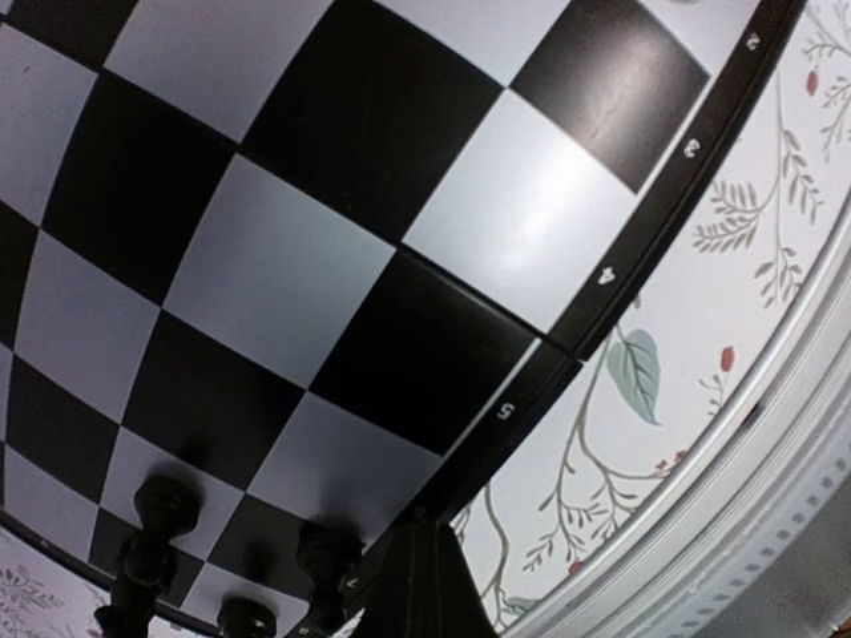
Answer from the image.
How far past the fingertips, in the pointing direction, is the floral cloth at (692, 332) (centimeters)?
The floral cloth at (692, 332) is 3.2 cm ahead.
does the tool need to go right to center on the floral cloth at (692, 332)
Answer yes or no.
Yes.
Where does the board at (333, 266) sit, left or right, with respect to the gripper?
Left!
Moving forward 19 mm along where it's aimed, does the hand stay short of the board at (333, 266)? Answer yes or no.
No.
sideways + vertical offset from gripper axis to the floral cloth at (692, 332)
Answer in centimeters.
Move 7.2 cm right and 3.6 cm up.
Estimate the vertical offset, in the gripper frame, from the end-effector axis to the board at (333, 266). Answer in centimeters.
Go 6.2 cm up.
